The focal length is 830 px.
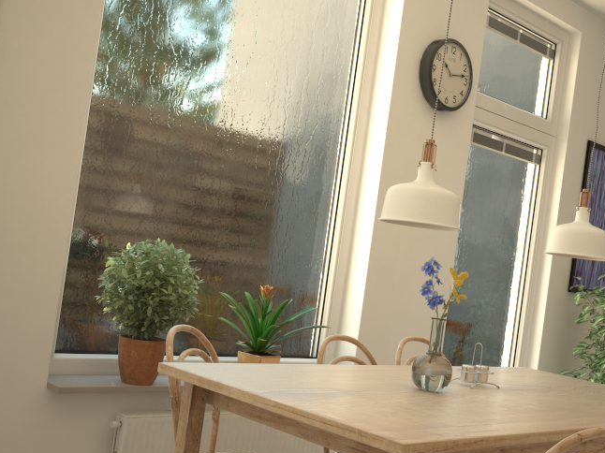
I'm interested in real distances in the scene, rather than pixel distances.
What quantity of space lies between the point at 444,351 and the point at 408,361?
1404 mm

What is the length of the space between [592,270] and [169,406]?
328 centimetres

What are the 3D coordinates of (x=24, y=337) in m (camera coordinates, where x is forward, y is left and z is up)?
(2.94, 0.96, -0.39)

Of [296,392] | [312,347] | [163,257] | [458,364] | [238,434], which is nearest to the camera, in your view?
[296,392]

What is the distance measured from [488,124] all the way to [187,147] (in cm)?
200

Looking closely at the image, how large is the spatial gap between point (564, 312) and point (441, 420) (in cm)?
365

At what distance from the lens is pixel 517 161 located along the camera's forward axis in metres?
5.03

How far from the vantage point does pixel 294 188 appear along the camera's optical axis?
12.9ft

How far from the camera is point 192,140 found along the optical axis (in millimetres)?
3550

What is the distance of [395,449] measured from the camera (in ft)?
5.30

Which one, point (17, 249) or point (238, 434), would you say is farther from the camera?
point (238, 434)

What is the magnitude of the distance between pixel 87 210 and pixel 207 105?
0.70m

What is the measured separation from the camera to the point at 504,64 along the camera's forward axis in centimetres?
487

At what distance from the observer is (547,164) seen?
5189 millimetres

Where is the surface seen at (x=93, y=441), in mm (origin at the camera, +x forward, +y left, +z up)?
(3134, 779, -803)

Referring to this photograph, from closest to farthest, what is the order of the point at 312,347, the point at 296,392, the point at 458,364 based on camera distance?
the point at 296,392 < the point at 312,347 < the point at 458,364

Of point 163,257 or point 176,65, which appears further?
point 176,65

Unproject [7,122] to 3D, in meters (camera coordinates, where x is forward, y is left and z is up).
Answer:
(2.86, 0.98, 0.35)

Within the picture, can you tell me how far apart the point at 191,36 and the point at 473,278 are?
2242mm

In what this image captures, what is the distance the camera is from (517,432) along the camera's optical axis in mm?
1873

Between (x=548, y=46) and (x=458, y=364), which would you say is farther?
(x=548, y=46)

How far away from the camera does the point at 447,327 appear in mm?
4678

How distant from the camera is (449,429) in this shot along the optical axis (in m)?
1.81
